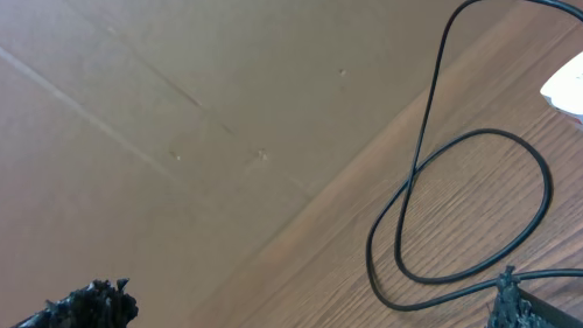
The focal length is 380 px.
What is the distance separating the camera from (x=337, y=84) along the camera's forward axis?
594 mm

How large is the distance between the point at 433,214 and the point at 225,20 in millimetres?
404

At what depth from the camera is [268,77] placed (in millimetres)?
596

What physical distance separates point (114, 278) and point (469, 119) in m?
0.708

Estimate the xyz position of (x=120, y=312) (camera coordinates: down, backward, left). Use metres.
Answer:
(0.037, -0.095, 0.042)

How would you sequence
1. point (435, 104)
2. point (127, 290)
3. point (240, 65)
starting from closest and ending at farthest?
point (435, 104) < point (240, 65) < point (127, 290)

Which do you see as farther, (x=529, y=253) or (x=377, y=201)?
(x=377, y=201)

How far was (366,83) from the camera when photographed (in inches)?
23.24

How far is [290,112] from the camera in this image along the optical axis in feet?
2.020

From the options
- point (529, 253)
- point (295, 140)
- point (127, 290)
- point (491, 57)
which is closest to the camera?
point (529, 253)

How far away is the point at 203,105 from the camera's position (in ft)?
2.030

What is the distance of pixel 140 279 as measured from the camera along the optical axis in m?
0.765

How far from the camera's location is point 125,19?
22.54 inches

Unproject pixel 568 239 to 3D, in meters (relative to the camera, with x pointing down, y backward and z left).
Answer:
(0.052, -0.246, -0.188)

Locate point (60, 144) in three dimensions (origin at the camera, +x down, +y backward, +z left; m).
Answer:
(-0.034, -0.658, 0.392)

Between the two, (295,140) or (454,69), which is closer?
(454,69)

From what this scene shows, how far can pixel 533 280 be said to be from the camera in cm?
24.8

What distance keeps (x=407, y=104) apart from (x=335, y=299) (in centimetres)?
33.4

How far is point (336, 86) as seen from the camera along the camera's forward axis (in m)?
0.596

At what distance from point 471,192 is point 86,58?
57.9 cm

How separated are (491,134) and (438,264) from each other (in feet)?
0.500

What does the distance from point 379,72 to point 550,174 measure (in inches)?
13.24

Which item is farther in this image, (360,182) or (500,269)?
(360,182)
